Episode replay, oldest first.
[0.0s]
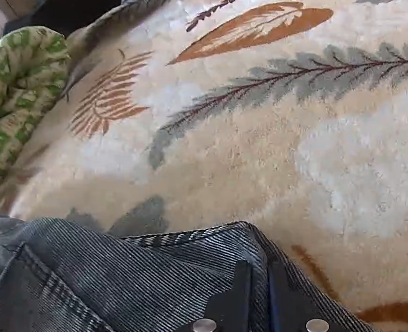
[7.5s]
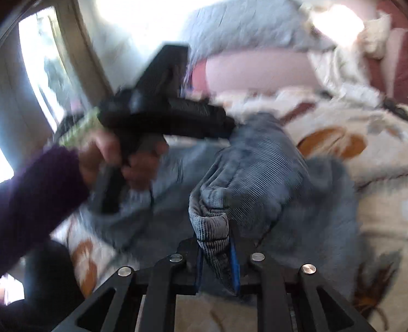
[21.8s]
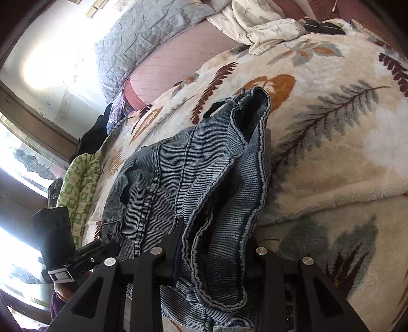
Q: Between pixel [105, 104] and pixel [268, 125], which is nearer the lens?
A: Pixel [268, 125].
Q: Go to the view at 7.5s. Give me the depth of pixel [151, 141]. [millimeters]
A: 160mm.
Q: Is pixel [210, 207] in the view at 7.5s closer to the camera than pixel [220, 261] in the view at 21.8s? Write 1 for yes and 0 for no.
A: 0
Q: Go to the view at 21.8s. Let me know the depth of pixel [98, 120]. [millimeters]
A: 769mm.
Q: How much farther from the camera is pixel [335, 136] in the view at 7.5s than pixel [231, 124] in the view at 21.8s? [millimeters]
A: 130mm.
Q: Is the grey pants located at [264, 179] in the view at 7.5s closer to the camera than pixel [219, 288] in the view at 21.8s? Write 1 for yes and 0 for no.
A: 0
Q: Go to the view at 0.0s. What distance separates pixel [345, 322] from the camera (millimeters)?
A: 85mm.
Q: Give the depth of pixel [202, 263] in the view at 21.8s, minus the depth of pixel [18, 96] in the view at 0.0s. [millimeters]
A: -317mm.
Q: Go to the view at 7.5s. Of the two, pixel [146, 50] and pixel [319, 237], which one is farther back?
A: Pixel [146, 50].
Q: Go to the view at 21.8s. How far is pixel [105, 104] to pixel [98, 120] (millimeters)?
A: 178mm.
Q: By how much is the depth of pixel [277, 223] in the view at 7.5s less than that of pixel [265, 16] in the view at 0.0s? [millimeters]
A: 155mm.
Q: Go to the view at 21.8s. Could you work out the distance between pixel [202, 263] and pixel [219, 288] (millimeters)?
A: 18mm.
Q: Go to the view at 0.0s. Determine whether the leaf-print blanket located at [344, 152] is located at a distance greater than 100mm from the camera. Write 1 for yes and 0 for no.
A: 1
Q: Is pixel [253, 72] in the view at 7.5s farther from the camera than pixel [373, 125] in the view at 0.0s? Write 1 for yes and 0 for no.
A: 1
